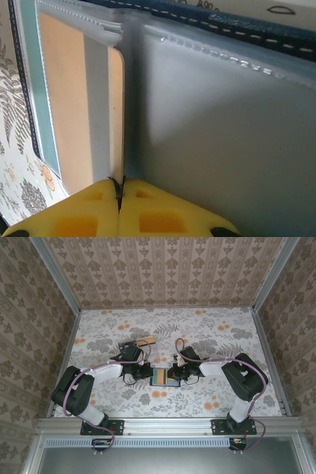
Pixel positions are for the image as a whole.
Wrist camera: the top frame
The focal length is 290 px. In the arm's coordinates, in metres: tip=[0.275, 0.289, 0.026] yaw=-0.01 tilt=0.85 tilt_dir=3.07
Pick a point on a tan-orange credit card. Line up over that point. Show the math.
Tan-orange credit card: at (70, 99)
Where the gripper would land: (135, 183)
Offset right in the image ~ -0.032 m
Offset up in the image ~ 0.021 m
Image right, in the arm's axes = (cos(yaw), sin(yaw)) = (cos(-0.01), sin(-0.01)) = (1.000, -0.010)
Image up, in the arm's axes = (-sin(yaw), cos(yaw)) = (0.010, 1.000)
Move = offset right * image right + offset up * image up = -0.032 * (1.000, -0.010) + 0.021 * (0.010, 1.000) = (-0.032, 0.021) m
New position = tip + move = (0.275, 0.289) + (-0.032, 0.021) = (0.243, 0.310) m
Length of the move = sqrt((-0.032)**2 + 0.021**2) = 0.038 m
Lined up already (within 0.02 m)? 0.038 >= 0.02, so no
